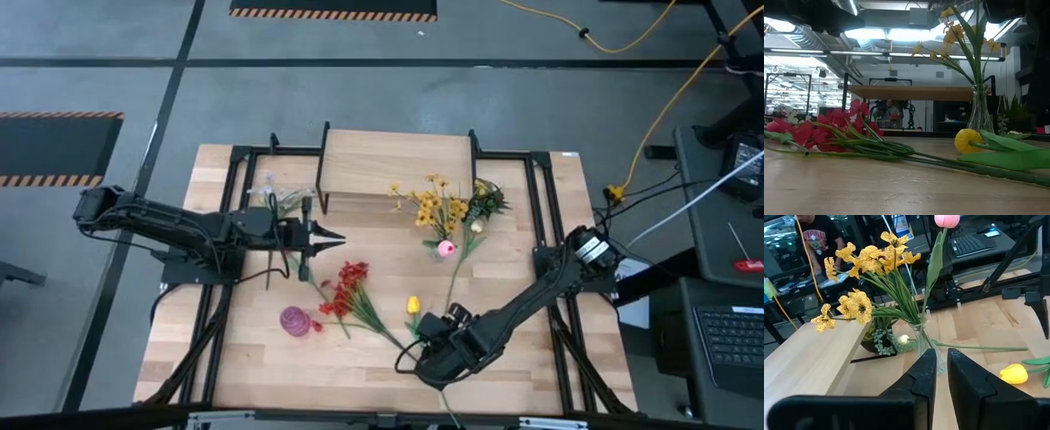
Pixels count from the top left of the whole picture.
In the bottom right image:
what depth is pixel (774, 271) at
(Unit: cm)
About 324.3 cm.
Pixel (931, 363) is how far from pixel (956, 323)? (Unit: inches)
About 19.5 in.
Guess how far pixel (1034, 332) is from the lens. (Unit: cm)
About 42.8 cm.
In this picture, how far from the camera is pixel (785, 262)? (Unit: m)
About 3.190 m.
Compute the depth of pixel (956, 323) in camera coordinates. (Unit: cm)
About 55.8 cm.
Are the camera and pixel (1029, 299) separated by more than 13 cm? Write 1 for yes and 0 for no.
1
